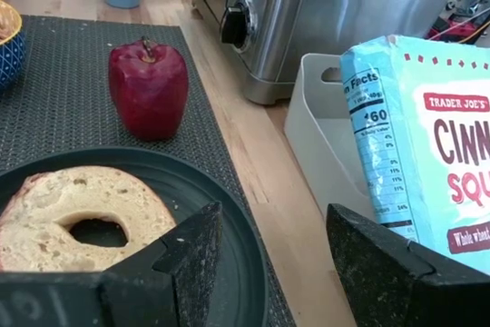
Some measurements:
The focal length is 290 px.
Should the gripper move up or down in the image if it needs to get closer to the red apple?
up

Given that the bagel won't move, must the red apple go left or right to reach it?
left

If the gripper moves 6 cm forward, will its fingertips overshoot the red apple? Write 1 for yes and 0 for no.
0

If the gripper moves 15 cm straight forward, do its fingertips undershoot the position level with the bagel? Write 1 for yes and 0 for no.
0

